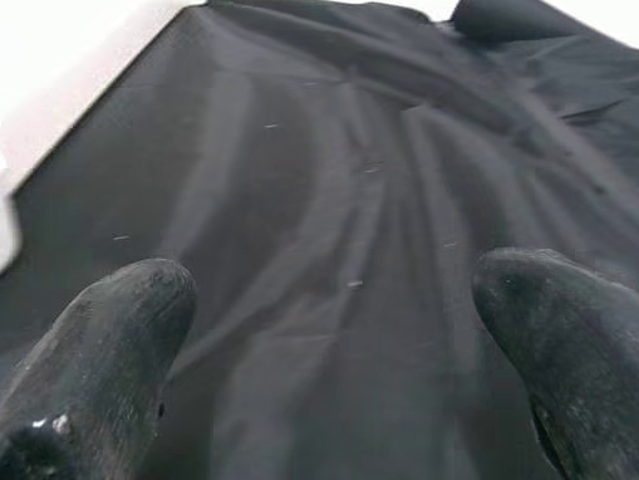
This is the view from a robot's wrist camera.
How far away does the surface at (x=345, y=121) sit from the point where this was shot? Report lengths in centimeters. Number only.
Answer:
29.6
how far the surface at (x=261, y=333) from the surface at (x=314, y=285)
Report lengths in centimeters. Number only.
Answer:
3.0
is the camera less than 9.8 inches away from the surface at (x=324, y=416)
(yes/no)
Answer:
yes
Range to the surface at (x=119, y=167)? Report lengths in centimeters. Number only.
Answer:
22.6
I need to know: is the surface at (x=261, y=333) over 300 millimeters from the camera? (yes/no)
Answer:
no
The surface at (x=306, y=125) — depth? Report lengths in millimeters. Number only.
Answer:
286
